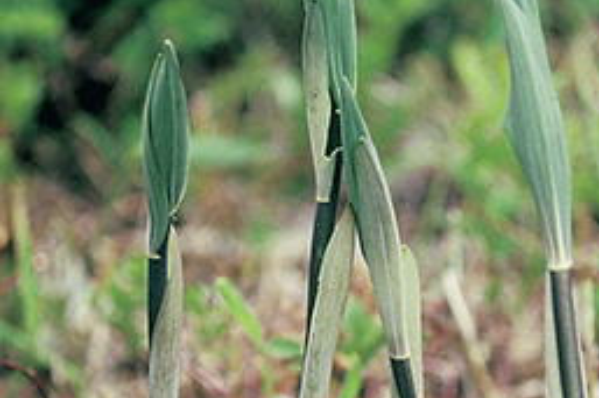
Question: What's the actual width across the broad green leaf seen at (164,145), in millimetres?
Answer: 13 mm or so.

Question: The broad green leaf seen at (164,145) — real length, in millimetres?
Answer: 66 mm, roughly.

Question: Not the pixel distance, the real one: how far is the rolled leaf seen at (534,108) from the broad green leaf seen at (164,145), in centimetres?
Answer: Just about 11.6 cm.

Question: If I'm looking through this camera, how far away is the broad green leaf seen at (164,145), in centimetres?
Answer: About 47.4 cm from the camera.

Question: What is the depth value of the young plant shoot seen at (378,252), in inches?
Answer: Its depth is about 18.0 in.

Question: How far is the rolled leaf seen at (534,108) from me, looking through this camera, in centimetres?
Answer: About 44.3 cm from the camera.

